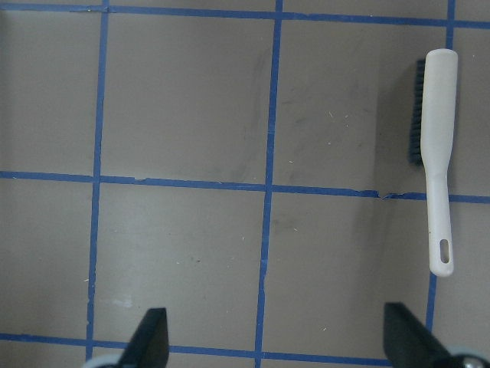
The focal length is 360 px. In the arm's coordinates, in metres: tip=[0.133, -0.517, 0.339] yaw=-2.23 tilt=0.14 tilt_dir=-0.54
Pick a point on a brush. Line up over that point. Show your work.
Brush: pixel (432, 120)
Going straight down, the gripper lands at: (261, 233)
Offset right in the image ~ 0.213 m
Offset up in the image ~ 0.140 m
Image right, in the arm's axes = (cos(yaw), sin(yaw)) = (cos(-2.23), sin(-2.23)) = (-0.612, -0.790)
Image up, in the arm's axes = (-sin(yaw), cos(yaw)) = (0.790, -0.612)
Move = offset right * image right + offset up * image up = 0.213 * (-0.612, -0.790) + 0.140 * (0.790, -0.612) = (-0.020, -0.254) m
Goal = tip + move = (0.133, -0.517) + (-0.020, -0.254) = (0.113, -0.771) m
Length of the move = sqrt((-0.020)**2 + (-0.254)**2) = 0.255 m
Already lined up (within 0.02 m)? 0.255 >= 0.02, so no
